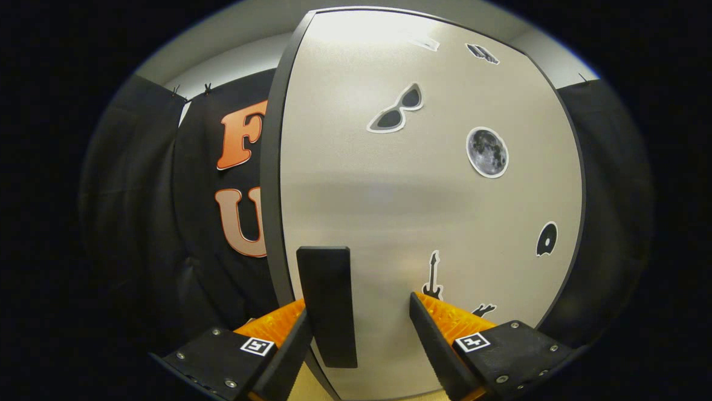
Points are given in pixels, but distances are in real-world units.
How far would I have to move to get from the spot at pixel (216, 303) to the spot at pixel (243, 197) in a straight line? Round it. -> 22 inches
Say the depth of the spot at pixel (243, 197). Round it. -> 23 inches
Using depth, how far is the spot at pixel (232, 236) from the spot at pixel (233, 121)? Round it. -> 20 inches
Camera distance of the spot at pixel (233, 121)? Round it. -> 24 inches
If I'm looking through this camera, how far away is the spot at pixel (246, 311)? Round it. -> 23 inches
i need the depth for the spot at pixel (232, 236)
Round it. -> 23 inches
